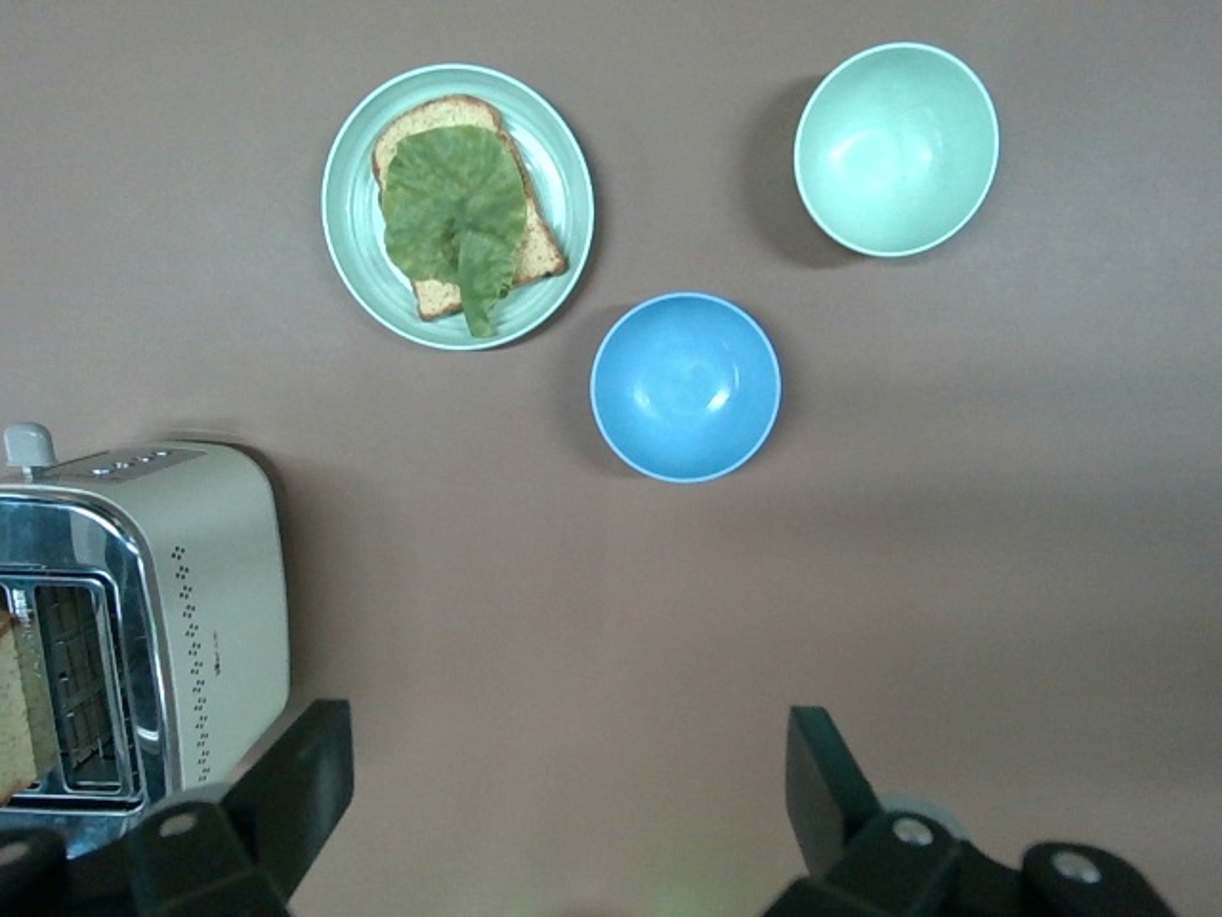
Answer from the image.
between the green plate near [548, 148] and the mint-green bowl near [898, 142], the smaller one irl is the mint-green bowl.
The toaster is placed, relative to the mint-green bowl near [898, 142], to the left in this shot.
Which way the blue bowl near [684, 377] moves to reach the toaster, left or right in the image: left.
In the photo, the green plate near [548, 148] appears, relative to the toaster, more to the right.
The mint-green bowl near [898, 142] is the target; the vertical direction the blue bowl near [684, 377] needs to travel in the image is up.
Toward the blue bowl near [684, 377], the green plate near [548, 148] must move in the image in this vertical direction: down.
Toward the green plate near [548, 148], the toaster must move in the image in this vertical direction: up.
